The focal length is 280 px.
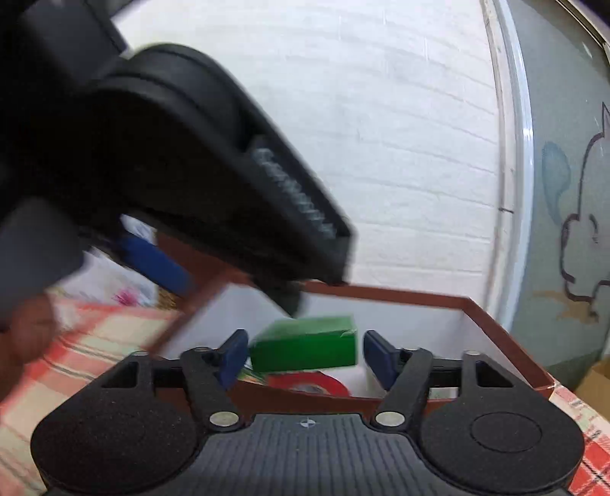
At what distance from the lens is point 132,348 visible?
31.1 cm

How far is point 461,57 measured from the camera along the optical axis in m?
0.439

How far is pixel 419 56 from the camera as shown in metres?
0.435

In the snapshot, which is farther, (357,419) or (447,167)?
(447,167)

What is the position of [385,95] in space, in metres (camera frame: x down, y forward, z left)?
(-0.325, 0.452, -0.144)

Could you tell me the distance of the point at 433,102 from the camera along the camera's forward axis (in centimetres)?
46.1

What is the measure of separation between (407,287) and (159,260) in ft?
1.555

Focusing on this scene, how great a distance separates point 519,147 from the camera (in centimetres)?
46.5

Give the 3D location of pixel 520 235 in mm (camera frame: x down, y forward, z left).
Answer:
(-71, 493, -464)

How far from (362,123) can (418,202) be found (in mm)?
181

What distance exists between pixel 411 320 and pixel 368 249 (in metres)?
0.221

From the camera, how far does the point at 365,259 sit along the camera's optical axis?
510mm

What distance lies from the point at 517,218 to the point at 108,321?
814mm

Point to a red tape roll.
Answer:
(309, 384)

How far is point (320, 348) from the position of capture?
11.9cm

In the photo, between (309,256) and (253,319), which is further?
(253,319)

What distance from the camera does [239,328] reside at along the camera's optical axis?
0.324 metres

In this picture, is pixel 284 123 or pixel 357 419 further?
pixel 284 123

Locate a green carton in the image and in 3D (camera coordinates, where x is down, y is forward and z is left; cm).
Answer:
(305, 343), at (3.3, 12.0, 0.2)
